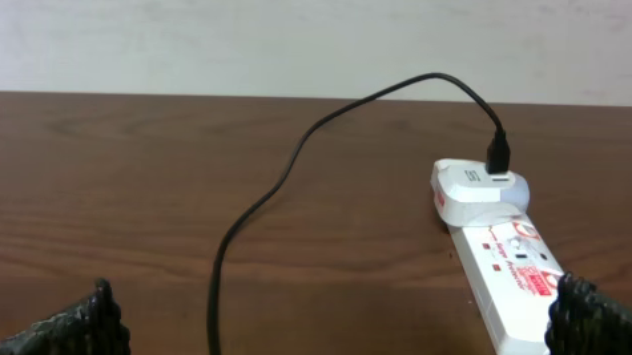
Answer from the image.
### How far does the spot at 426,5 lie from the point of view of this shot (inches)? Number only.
21.5

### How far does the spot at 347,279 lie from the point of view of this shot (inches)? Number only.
12.9

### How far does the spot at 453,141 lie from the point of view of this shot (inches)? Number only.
20.1

